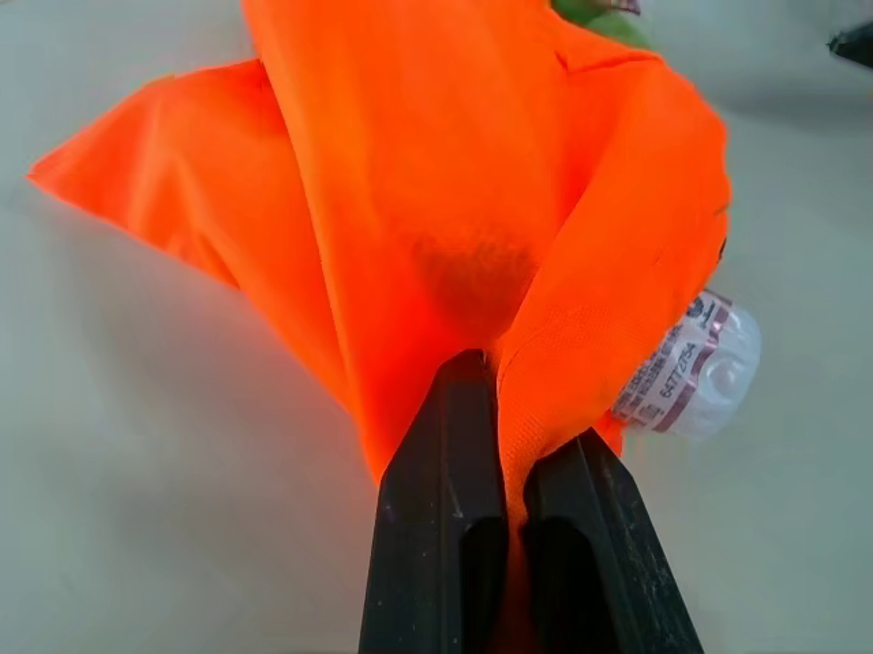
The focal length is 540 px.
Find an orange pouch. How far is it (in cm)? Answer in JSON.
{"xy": [450, 179], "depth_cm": 10.9}
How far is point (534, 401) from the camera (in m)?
0.065
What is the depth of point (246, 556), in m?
0.108
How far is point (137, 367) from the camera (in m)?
0.124
